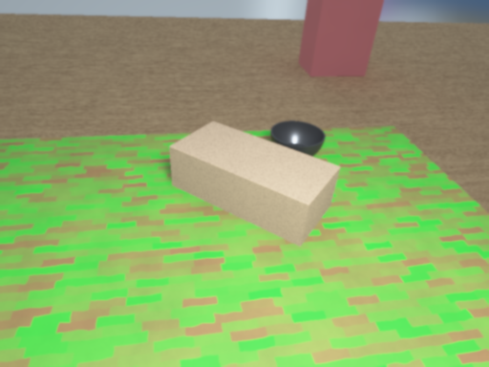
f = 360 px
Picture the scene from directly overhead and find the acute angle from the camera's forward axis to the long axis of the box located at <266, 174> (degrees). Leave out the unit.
59
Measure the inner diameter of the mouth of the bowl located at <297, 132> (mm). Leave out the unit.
77
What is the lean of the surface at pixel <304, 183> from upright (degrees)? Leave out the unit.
90
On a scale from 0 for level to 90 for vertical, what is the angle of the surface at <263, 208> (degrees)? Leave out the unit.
90
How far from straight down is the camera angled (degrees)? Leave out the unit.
54
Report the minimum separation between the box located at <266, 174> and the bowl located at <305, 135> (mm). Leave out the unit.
46
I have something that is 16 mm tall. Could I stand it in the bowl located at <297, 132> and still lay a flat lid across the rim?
yes
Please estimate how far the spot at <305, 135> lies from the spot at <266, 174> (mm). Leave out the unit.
195
